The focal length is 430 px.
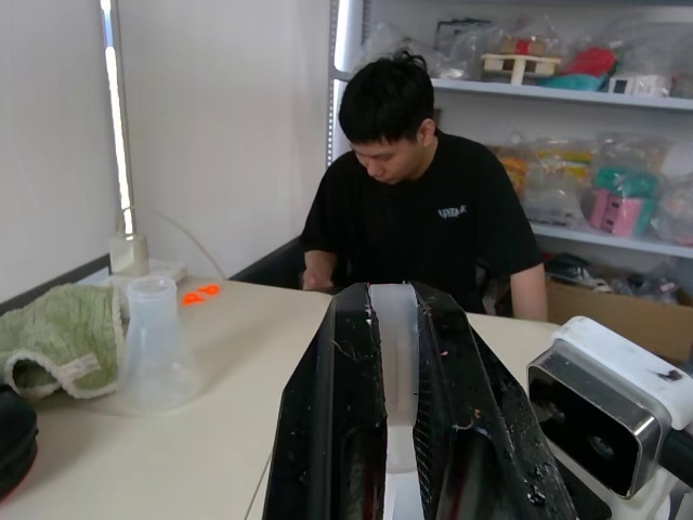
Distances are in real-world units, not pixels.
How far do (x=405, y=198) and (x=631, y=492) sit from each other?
33.58 inches

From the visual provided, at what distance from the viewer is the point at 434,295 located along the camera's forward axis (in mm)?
86

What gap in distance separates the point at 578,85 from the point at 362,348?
1.63 m

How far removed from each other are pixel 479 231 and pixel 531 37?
0.84 meters

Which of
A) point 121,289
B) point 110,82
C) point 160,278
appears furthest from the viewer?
point 110,82

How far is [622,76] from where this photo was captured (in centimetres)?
135.2

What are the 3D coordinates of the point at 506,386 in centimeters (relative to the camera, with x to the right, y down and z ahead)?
(2.6, 2.0, 6.8)

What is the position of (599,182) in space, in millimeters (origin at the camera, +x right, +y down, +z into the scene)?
(941, -307, 1557)

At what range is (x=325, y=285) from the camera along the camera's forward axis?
1.08 metres

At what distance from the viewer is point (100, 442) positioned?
394mm

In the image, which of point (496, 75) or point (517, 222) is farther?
point (496, 75)

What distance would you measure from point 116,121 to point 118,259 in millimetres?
428

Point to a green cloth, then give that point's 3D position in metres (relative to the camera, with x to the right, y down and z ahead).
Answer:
(53,336), at (-0.314, 0.077, 0.453)

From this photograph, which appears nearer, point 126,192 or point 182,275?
point 182,275

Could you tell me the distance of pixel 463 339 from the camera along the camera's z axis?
0.07 m

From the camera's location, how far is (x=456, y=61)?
1457 mm

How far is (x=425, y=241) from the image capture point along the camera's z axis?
3.224 feet

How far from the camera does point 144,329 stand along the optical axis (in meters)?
0.43
